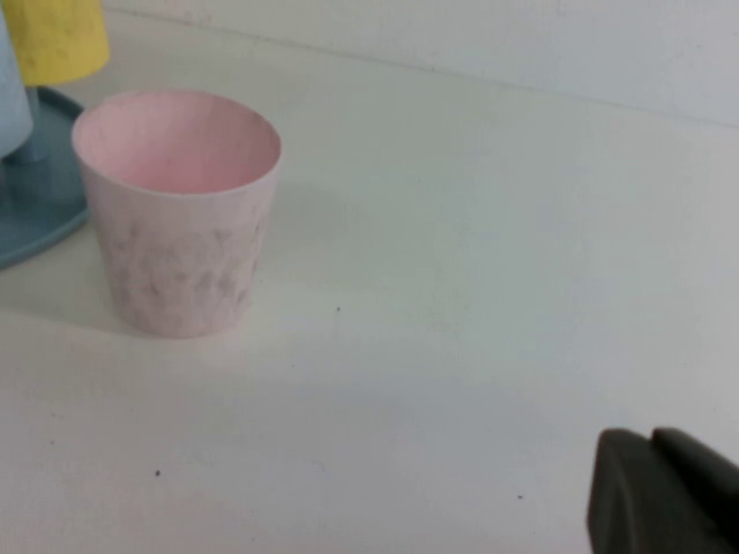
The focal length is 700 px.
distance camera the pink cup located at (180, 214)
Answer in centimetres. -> 25.4 centimetres
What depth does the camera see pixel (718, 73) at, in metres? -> 0.599 metres
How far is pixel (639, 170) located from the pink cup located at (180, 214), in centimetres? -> 38.7 centimetres
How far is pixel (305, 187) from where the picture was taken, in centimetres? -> 42.3 centimetres
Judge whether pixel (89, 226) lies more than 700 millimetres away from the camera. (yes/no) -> no
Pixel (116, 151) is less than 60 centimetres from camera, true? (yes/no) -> yes
